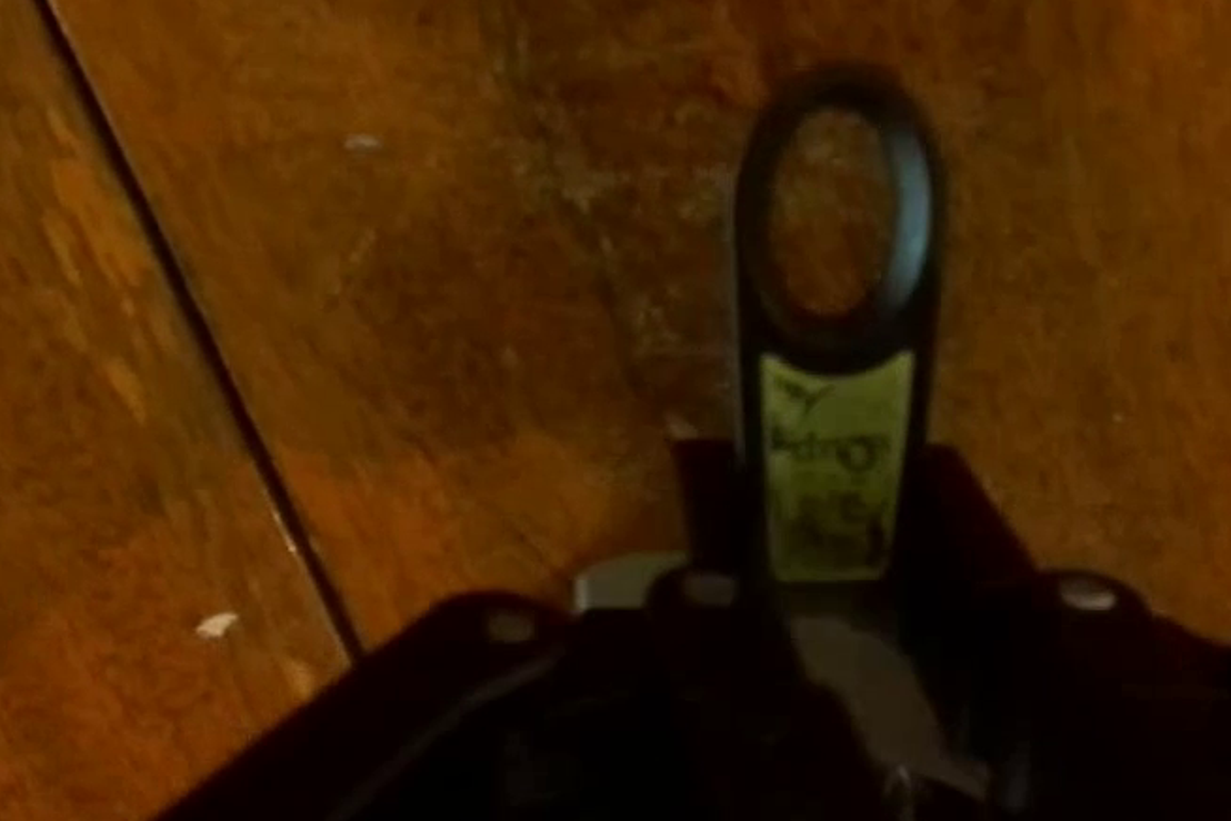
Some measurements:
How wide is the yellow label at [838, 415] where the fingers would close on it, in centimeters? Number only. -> 1.6
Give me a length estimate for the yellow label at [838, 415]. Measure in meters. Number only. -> 0.025
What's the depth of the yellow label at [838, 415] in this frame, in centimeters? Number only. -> 15.7
